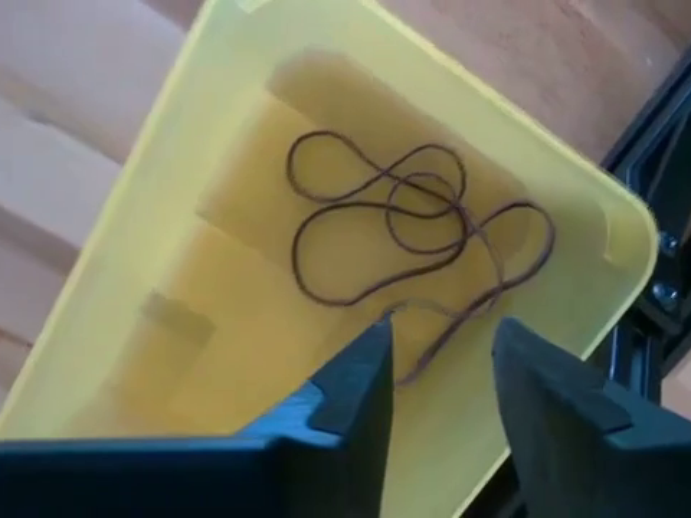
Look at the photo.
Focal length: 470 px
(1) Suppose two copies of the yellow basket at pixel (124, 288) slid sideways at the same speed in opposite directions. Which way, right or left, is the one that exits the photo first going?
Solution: left
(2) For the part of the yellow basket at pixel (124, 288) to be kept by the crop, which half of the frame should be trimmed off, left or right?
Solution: right
